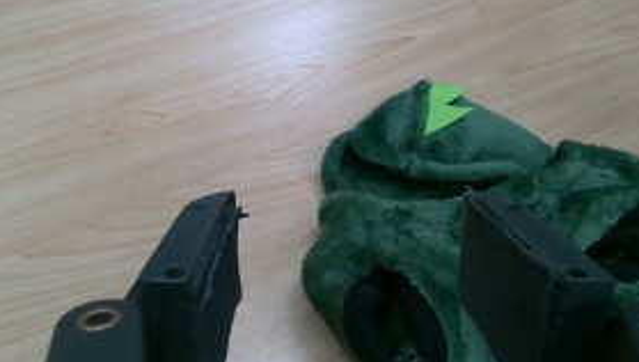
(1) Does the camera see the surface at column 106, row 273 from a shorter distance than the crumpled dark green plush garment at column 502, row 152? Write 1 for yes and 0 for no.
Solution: 1
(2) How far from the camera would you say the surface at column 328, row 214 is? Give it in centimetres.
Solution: 21.1 centimetres
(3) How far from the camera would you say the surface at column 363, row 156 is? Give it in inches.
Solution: 9.3 inches
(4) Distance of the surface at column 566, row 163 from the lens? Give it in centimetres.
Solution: 22.8 centimetres
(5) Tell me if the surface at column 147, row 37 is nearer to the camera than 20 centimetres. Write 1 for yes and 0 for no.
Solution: 0
